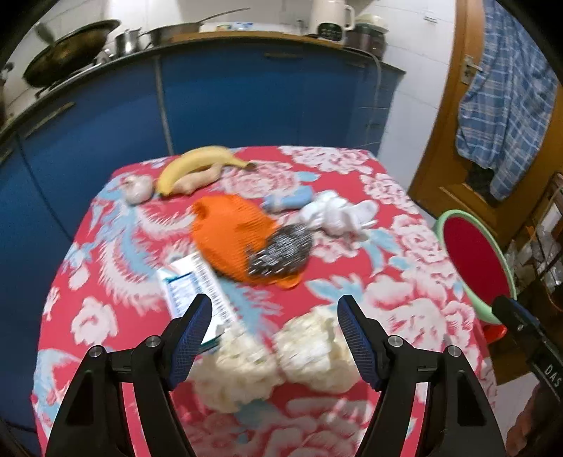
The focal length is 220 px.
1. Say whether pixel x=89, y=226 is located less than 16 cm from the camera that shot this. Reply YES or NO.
NO
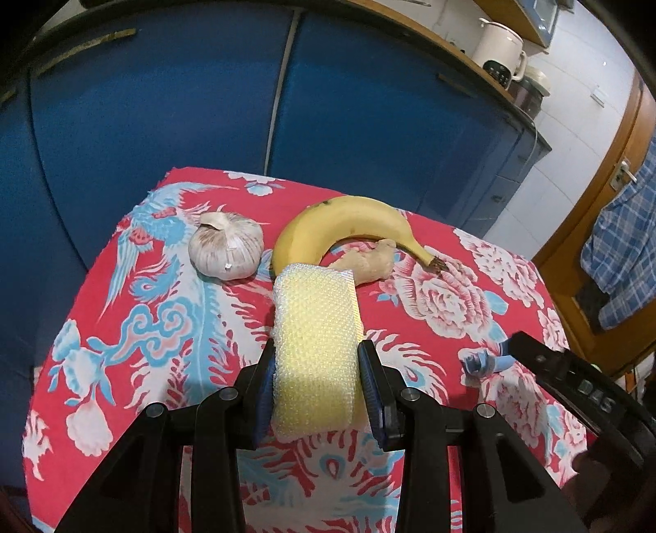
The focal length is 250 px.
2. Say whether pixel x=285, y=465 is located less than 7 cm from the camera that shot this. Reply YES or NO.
NO
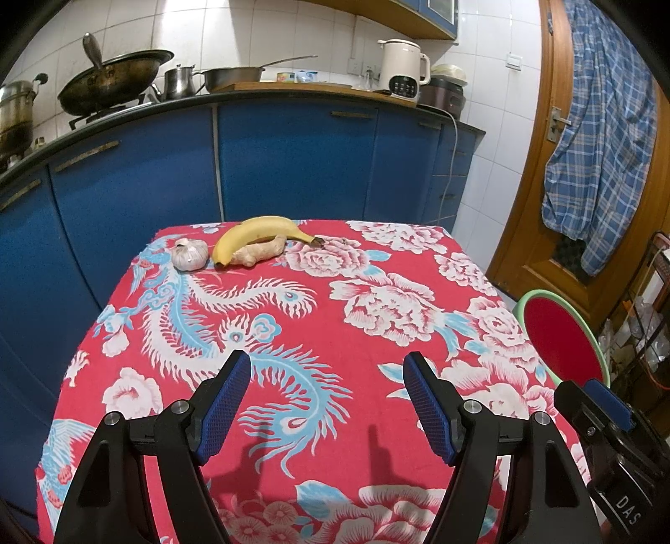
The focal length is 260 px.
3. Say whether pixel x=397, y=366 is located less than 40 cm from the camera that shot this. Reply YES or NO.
YES
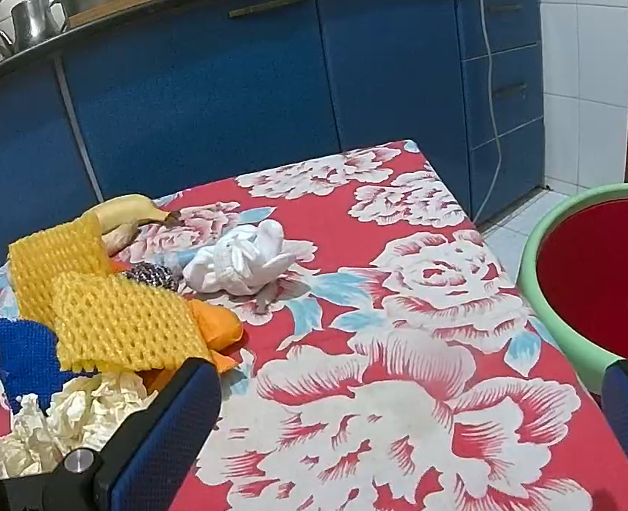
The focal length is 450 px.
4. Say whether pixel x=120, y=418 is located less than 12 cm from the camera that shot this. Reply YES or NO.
NO
